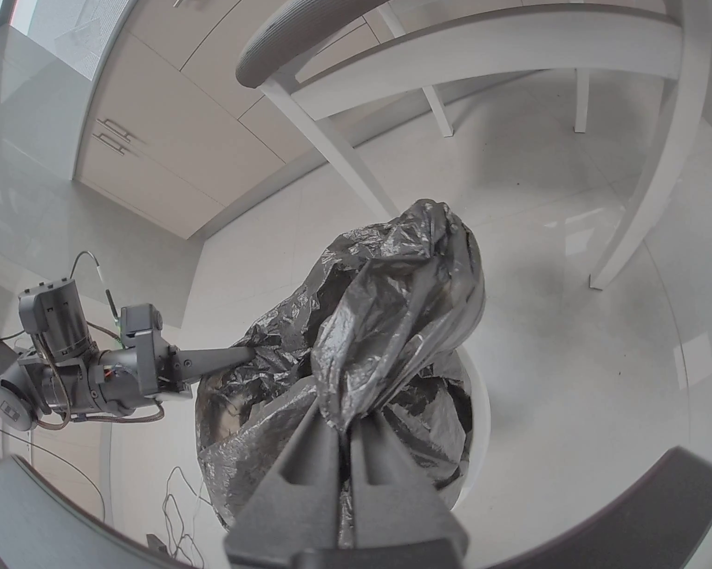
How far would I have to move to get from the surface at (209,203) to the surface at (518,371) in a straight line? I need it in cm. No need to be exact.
approximately 114 cm
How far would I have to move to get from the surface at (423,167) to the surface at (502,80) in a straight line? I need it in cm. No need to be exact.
approximately 40 cm
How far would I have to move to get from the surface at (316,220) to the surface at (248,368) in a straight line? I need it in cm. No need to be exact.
approximately 58 cm
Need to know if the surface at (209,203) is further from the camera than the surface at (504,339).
yes
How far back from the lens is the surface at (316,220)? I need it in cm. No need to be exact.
approximately 71 cm
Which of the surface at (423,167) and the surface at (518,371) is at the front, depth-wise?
the surface at (518,371)
